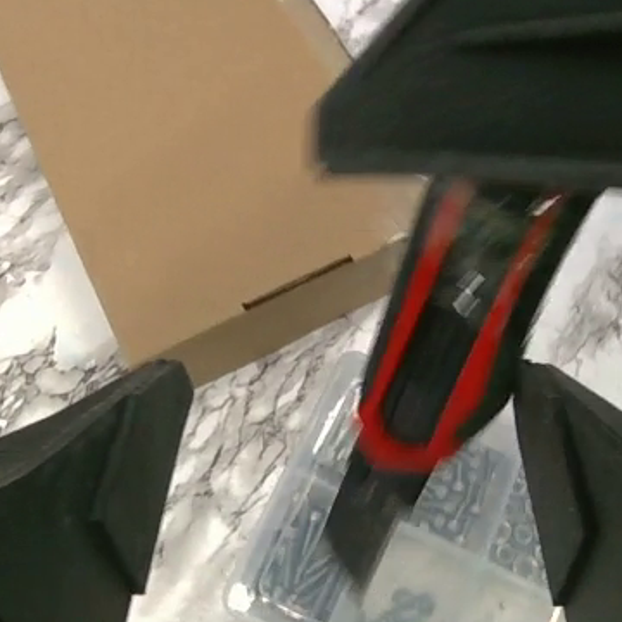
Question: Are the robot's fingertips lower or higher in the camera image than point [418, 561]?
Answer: The robot's fingertips are higher in the camera image.

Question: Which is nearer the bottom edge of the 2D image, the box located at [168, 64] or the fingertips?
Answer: The fingertips are closer to the bottom edge than the box located at [168, 64].

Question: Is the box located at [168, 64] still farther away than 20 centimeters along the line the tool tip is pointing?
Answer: Yes

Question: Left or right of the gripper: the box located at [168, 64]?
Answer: Left, that's it.

